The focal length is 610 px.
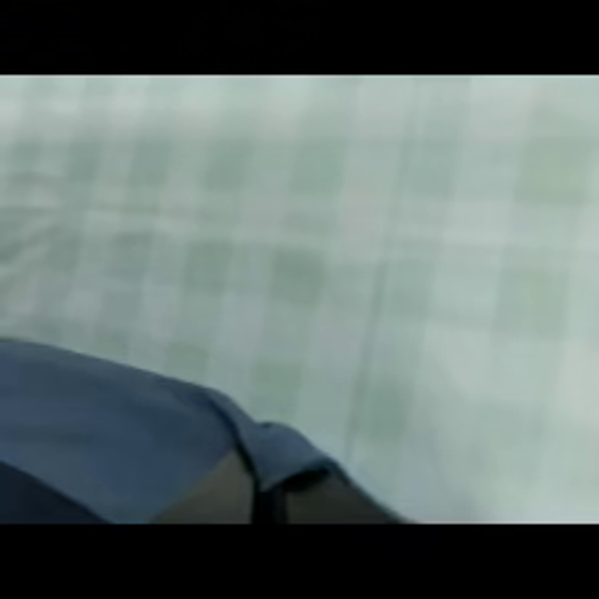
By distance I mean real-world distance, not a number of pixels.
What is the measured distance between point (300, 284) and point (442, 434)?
14.1 cm

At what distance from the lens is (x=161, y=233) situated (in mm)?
492

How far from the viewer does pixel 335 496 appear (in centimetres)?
14.5

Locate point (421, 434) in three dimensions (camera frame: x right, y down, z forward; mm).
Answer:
(101, 64, 383)

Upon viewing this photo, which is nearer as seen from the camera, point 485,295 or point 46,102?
point 485,295

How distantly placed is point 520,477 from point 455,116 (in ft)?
0.754

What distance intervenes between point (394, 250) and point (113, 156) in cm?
26.4

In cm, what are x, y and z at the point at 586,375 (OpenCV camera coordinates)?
(18.3, 2.4, 34.5)

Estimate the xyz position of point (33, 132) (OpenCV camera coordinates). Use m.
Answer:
(-0.213, -0.188, 0.577)

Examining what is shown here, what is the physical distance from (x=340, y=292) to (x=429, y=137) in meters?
0.117

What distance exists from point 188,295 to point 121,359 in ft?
0.249

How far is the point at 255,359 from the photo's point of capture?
0.441 meters

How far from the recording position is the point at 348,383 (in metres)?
0.412

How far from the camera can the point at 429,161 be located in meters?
0.404

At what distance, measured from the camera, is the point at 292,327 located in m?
0.435

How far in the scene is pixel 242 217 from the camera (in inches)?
18.25

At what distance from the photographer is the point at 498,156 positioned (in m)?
0.383

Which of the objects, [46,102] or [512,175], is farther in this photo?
[46,102]

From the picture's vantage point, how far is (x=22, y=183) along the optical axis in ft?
1.879

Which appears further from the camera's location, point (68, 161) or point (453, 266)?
point (68, 161)

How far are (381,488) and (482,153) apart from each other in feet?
0.725
